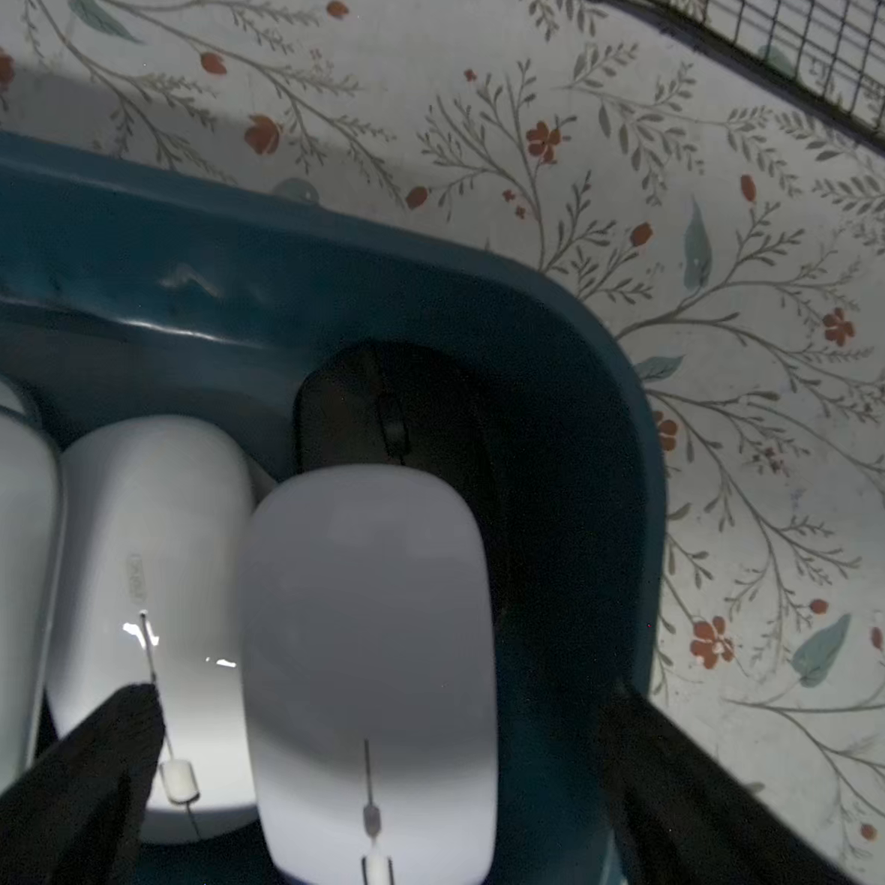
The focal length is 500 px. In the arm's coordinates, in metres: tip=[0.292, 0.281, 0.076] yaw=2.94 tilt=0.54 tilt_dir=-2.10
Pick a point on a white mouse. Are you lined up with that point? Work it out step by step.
White mouse: at (372, 608)
Where the gripper would land: (375, 677)
Gap right in the image ≈ -0.001 m
Gap up in the image ≈ 0.014 m
Image right, in the arm's axes = (cos(yaw), sin(yaw)) = (cos(2.94), sin(2.94)) = (-0.980, 0.200)
Image up, in the arm's axes = (-sin(yaw), cos(yaw)) = (-0.200, -0.980)
Move = gap right × image right + gap up × image up = -0.001 × (-0.980, 0.200) + 0.014 × (-0.200, -0.980) = (-0.002, -0.014) m
Target = tip + move = (0.292, 0.281) + (-0.002, -0.014) = (0.290, 0.267) m
Distance to move = √((-0.002)² + (-0.014)²) = 0.014 m
Lined up (within 0.02 m)? 0.014 < 0.02, so yes
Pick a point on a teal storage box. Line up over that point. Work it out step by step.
Teal storage box: at (169, 242)
Where the gripper would land: (375, 677)
Gap right in the image ≈ -0.047 m
Gap up in the image ≈ 0.089 m
Image right, in the arm's axes = (cos(yaw), sin(yaw)) = (cos(2.94), sin(2.94)) = (-0.980, 0.200)
Image up, in the arm's axes = (-sin(yaw), cos(yaw)) = (-0.200, -0.980)
Move = gap right × image right + gap up × image up = -0.047 × (-0.980, 0.200) + 0.089 × (-0.200, -0.980) = (0.028, -0.097) m
Target = tip + move = (0.292, 0.281) + (0.028, -0.097) = (0.320, 0.184) m
Distance to move = √(0.028² + (-0.097)²) = 0.101 m
Already lined up (within 0.02 m)? 0.101 ≥ 0.02, so no
